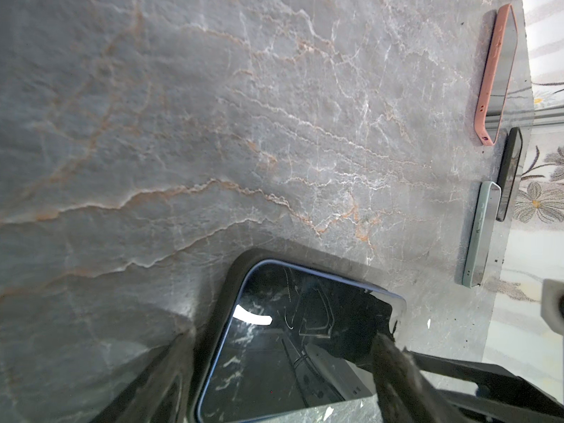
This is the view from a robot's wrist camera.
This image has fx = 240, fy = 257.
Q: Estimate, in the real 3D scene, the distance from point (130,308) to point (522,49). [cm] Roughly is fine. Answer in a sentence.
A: In the real scene, point (130,308) and point (522,49) are separated by 64 cm, point to point.
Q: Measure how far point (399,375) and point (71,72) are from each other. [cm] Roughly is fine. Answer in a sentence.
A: From point (399,375) to point (71,72) it is 13 cm.
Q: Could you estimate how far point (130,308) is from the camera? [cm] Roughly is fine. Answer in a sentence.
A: The camera depth at point (130,308) is 8 cm.
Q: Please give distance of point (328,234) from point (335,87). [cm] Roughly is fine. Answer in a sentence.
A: Point (328,234) and point (335,87) sit about 8 cm from each other.
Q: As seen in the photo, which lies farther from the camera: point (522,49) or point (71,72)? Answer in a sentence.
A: Measured from the camera, the farther of point (522,49) and point (71,72) is point (522,49).
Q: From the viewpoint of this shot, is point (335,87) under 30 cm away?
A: yes
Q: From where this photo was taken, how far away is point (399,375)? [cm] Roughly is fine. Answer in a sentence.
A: Along the camera's viewing axis, point (399,375) is 7 cm out.
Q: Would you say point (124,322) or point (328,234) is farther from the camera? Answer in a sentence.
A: Between point (124,322) and point (328,234), the greater distance from the camera belongs to point (328,234).
